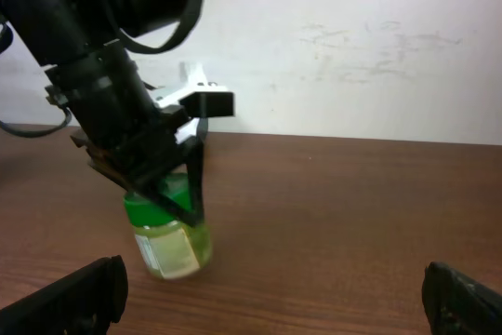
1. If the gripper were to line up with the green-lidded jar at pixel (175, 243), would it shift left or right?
left
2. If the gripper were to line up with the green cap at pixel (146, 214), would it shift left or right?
left
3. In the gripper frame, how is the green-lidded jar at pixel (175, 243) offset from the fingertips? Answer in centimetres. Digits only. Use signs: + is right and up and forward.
-7.9, -9.6, 13.5
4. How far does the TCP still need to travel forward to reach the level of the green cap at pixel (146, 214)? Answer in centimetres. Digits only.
13.3
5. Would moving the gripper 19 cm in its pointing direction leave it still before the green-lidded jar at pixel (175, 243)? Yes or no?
no
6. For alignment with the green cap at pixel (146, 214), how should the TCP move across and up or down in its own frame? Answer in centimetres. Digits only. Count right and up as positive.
-9.8, -6.6
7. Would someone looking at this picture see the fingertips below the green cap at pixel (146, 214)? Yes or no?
yes
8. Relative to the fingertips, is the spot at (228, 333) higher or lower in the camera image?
lower
